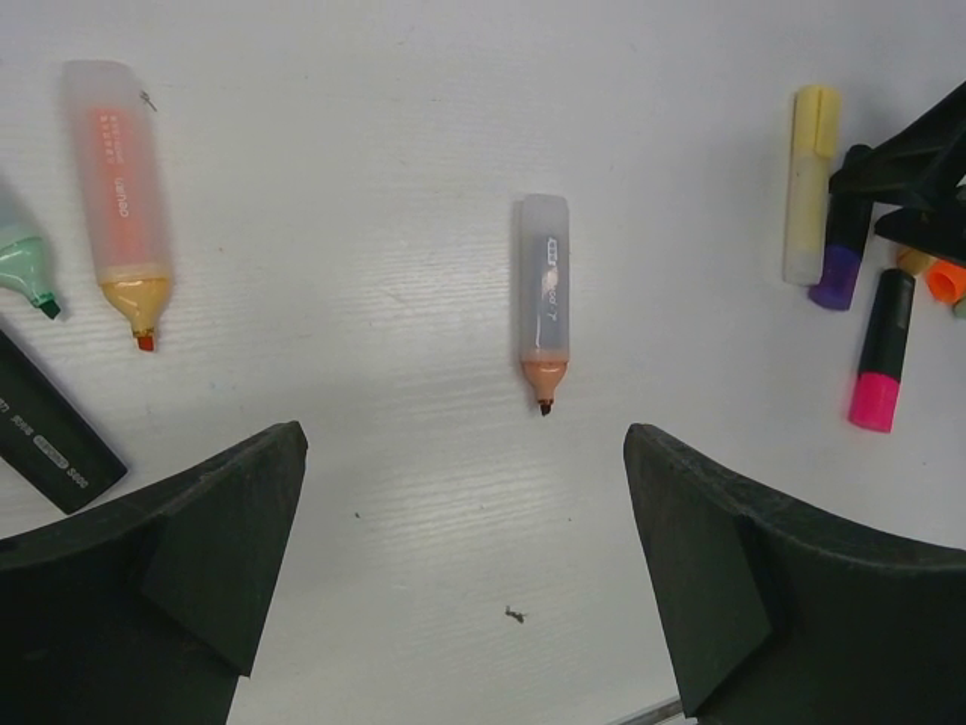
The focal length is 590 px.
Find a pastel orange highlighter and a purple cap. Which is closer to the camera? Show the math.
Pastel orange highlighter: pixel (101, 89), depth ≈ 21.0 cm
Purple cap: pixel (839, 268), depth ≈ 34.7 cm
Compare the depths: 21.0 < 34.7
Closer: pastel orange highlighter
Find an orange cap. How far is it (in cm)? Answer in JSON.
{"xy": [944, 278], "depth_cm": 39.6}
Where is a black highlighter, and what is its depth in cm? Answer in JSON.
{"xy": [52, 446], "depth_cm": 19.9}
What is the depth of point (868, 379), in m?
0.364
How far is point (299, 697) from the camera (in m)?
0.243
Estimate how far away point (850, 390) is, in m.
0.371
